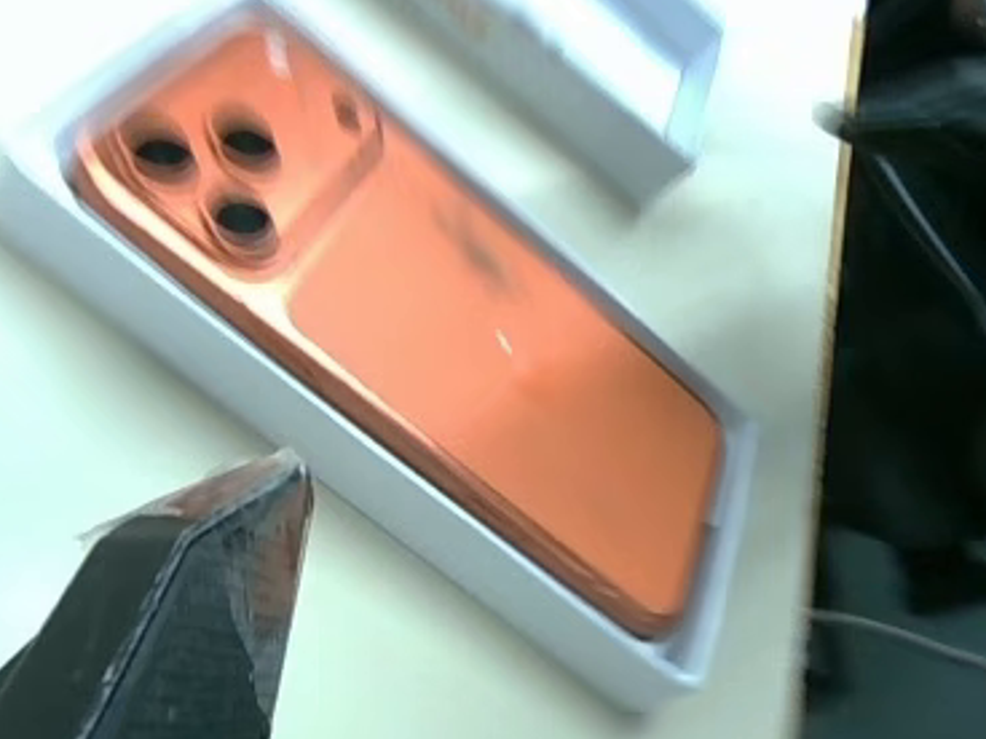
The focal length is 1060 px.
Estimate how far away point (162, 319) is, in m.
0.196
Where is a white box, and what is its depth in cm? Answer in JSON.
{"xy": [28, 204], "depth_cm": 18.9}
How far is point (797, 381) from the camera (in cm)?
33.7
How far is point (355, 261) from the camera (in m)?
0.222
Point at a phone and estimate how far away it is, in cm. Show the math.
Location: (253, 172)
Edges: (154, 86), (703, 540)
Size in pixels = √((703 − 154)² + (540 − 86)²) = 712 px
True size ≈ 15.5 cm
Distance from the camera = focal length × true size / size in pixels = 1060 × 15.5 / 712 = 23.1 cm
